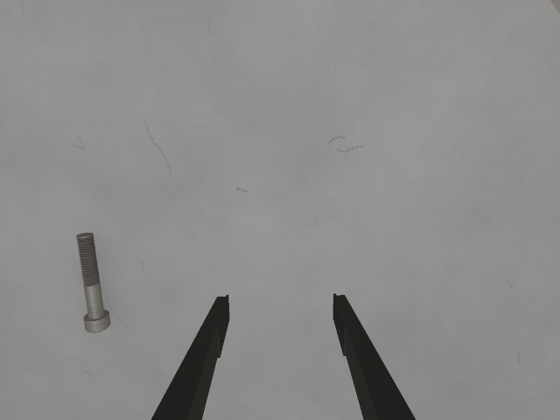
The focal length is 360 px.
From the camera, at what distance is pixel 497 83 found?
5.11 inches

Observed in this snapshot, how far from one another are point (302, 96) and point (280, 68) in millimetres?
12

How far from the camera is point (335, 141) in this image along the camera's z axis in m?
0.134

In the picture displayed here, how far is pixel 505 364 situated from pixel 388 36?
0.471 ft

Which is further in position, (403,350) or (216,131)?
(403,350)

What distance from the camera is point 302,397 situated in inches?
6.29

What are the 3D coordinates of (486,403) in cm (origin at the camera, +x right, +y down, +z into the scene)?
(9.2, 8.6, 16.1)

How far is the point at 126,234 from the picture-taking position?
0.467ft

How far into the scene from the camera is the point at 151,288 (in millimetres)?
148

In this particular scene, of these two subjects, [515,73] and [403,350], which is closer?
[515,73]

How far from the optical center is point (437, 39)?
0.126 m

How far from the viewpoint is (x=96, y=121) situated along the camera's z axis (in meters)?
0.132

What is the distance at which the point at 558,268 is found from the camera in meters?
0.146

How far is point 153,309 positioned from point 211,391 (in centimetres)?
4.5

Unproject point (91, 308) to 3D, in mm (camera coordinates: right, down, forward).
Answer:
(-74, 38, 141)

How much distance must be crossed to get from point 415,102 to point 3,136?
15.2 cm
